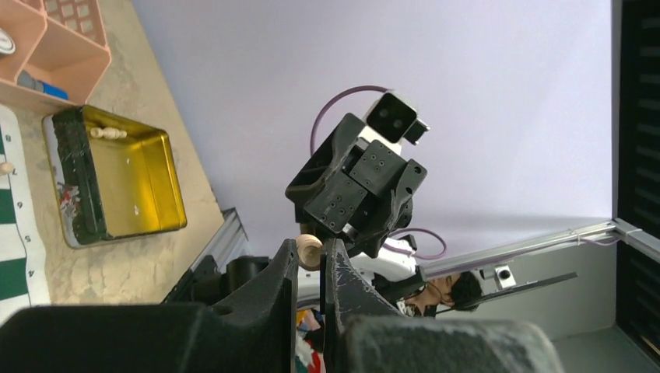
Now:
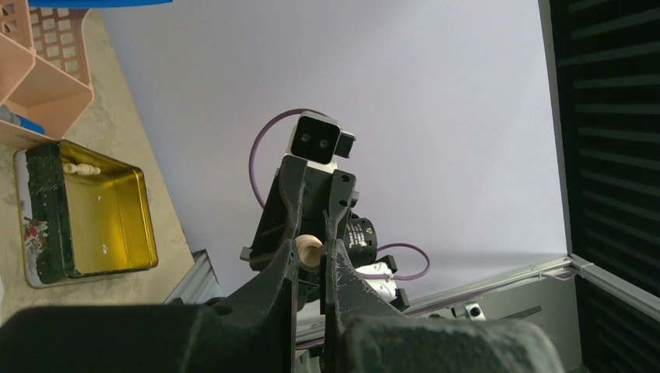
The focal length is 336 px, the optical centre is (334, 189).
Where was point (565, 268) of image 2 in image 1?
[608, 233]
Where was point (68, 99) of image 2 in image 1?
[87, 62]
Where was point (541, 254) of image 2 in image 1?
[582, 218]
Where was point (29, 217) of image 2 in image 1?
[61, 183]
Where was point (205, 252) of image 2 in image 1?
[234, 211]
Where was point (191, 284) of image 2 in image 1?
[222, 242]
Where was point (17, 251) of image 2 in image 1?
[54, 215]
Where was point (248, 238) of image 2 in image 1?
[276, 198]
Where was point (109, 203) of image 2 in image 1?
[137, 166]
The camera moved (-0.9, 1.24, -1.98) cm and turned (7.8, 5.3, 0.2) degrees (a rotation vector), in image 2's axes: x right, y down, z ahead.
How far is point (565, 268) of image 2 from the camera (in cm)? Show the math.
Same point in image 1: (608, 233)
Lens distortion: small
Corrected for the turn = (608, 233) rotated by (-7.8, -5.3, -0.2) degrees = (566, 275)
Parallax in y = 275 - 268 = 7 px, too small to triangulate
Estimated depth: about 88.0 cm
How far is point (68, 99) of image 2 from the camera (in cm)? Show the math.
Same point in image 1: (87, 62)
Lens distortion: small
Corrected for the turn = (87, 62) rotated by (-7.8, -5.3, -0.2) degrees = (47, 106)
Parallax in x = 47 - 68 = -21 px
Pixels from centre = 47 - 334 = -287 px
Depth = (focal length * move right - pixels from centre * move ahead) / parallax = (336 * (-0.9) - (-287) * (-1.98)) / (-21) = (-302.4 - 568.26) / (-21) = -870.66 / (-21) = 41.5 cm
